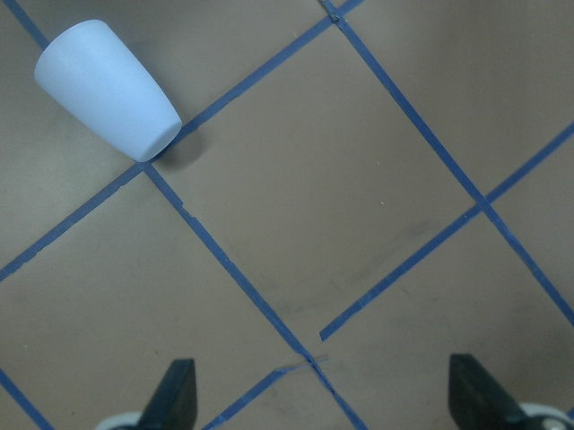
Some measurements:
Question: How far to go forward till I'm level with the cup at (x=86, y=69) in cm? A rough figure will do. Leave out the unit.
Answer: 18

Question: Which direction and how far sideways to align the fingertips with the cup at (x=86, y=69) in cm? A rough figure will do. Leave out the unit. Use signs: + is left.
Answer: 17

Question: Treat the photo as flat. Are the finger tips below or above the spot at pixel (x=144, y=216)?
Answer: below

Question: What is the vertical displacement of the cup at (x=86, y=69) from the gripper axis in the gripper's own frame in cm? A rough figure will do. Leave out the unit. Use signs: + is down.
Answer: -16

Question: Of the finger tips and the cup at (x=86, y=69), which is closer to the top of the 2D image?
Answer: the cup at (x=86, y=69)

